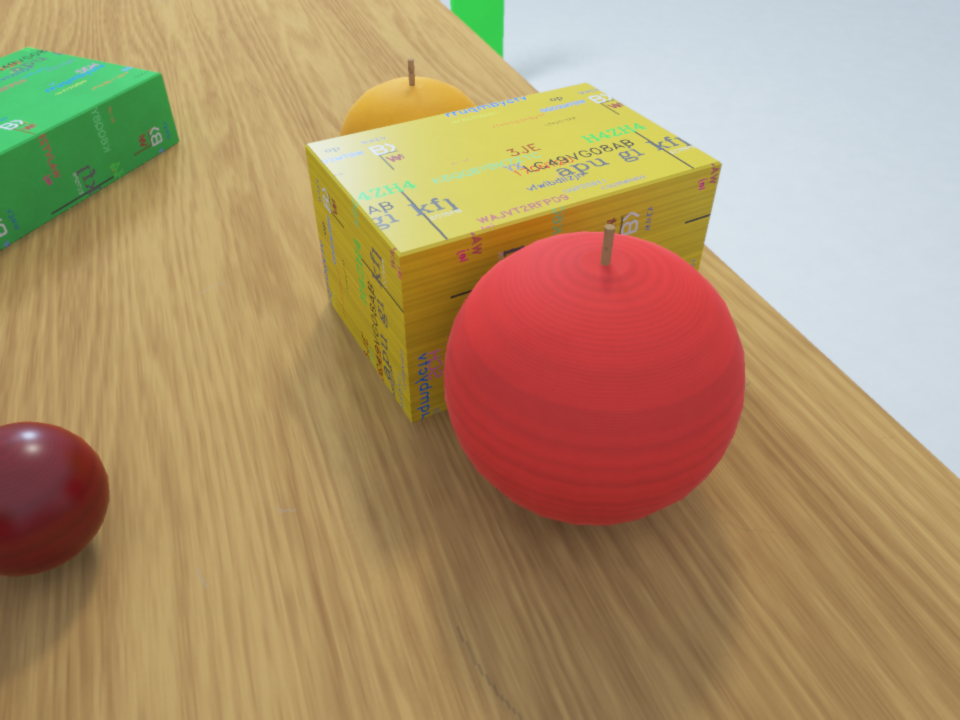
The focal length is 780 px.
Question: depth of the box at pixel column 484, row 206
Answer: 23.1 cm.

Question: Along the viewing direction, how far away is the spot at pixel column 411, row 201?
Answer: 23.3 cm.

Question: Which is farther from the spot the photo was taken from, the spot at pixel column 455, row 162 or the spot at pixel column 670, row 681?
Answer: The spot at pixel column 455, row 162.

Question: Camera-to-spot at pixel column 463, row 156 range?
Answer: 25.5 cm.

